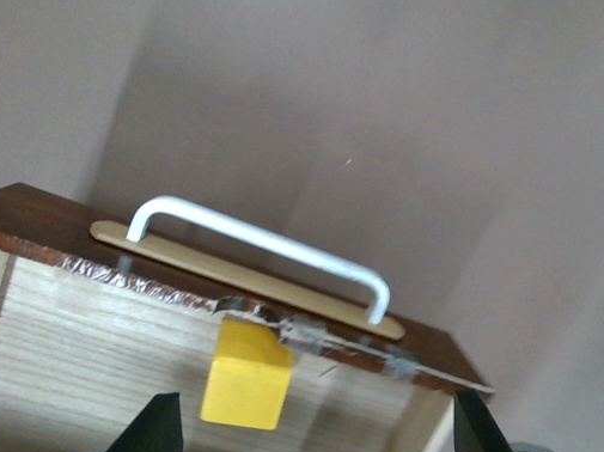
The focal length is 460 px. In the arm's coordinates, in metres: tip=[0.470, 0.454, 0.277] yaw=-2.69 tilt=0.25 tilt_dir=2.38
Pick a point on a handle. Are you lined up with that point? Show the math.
Handle: at (262, 240)
Going straight down, the gripper lands at: (310, 254)
Gap right in the picture ≈ -0.028 m
Gap up in the picture ≈ 0.010 m
Picture right, in the arm's axes = (cos(yaw), sin(yaw)) = (cos(-2.69), sin(-2.69)) = (-0.900, -0.436)
Picture up, in the arm's axes = (-sin(yaw), cos(yaw)) = (0.436, -0.900)
Move = gap right × picture right + gap up × picture up = -0.028 × (-0.900, -0.436) + 0.010 × (0.436, -0.900) = (0.030, 0.003) m
New position = tip + move = (0.470, 0.454) + (0.030, 0.003) = (0.500, 0.457) m
Length of the move = √(0.030² + 0.003²) = 0.030 m
Lined up (within 0.02 m)? 0.030 ≥ 0.02, so no
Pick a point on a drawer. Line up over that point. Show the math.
Drawer: at (84, 335)
Going straight down, the gripper lands at: (310, 254)
Gap right in the picture ≈ -0.157 m
Gap up in the picture ≈ -0.063 m
Picture right, in the arm's axes = (cos(yaw), sin(yaw)) = (cos(-2.69), sin(-2.69)) = (-0.900, -0.436)
Picture up, in the arm's axes = (-sin(yaw), cos(yaw)) = (0.436, -0.900)
Move = gap right × picture right + gap up × picture up = -0.157 × (-0.900, -0.436) + (-0.063) × (0.436, -0.900) = (0.114, 0.125) m
New position = tip + move = (0.470, 0.454) + (0.114, 0.125) = (0.584, 0.579) m
Length of the move = √(0.114² + 0.125²) = 0.169 m
Lined up before moving (within 0.02 m)? 0.169 ≥ 0.02, so no
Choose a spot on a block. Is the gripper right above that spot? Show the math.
Block: at (246, 378)
Going straight down, the gripper lands at: (310, 254)
Gap right in the picture ≈ -0.042 m
Gap up in the picture ≈ -0.072 m
Picture right, in the arm's axes = (cos(yaw), sin(yaw)) = (cos(-2.69), sin(-2.69)) = (-0.900, -0.436)
Picture up, in the arm's axes = (-sin(yaw), cos(yaw)) = (0.436, -0.900)
Move = gap right × picture right + gap up × picture up = -0.042 × (-0.900, -0.436) + (-0.072) × (0.436, -0.900) = (0.006, 0.083) m
New position = tip + move = (0.470, 0.454) + (0.006, 0.083) = (0.476, 0.537) m
Length of the move = √(0.006² + 0.083²) = 0.083 m
Lined up (within 0.02 m)? 0.083 ≥ 0.02, so no
